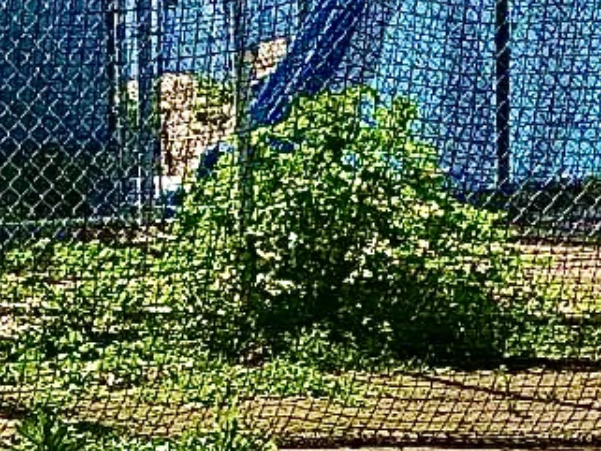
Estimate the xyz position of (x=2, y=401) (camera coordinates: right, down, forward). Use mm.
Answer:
(-1208, 715, 8219)

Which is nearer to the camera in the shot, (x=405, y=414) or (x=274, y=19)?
(x=405, y=414)

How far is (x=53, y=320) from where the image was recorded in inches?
377

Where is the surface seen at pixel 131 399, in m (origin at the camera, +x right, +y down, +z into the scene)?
(-0.68, 0.70, 8.17)

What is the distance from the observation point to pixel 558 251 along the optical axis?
9.57 m

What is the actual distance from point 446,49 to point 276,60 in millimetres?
850

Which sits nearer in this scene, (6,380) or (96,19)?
(6,380)

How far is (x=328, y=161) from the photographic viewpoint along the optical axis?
9.47 metres

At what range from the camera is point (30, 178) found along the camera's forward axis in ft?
35.0

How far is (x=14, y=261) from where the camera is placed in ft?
32.3

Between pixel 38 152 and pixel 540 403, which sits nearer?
pixel 540 403

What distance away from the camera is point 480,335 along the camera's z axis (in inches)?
360

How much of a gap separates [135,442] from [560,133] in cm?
281

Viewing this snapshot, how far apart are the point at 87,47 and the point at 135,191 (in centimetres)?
79

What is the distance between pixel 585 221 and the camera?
923 cm

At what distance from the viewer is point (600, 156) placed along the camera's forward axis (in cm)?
907

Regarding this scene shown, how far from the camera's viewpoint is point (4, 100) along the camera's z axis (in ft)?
36.1

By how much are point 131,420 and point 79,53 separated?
3.35 meters

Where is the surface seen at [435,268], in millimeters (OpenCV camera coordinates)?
(619, 197, 9250)

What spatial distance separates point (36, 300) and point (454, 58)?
2.35 m

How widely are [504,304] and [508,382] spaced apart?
0.85 metres
